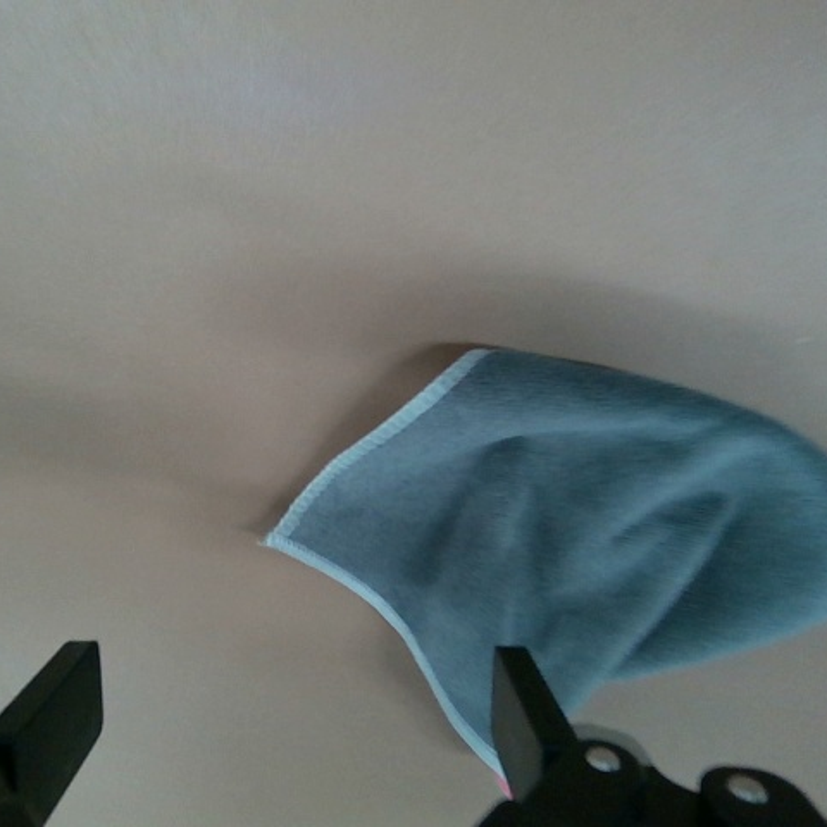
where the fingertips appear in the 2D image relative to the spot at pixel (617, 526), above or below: below
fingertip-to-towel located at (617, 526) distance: 163 millimeters
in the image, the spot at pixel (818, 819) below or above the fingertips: below
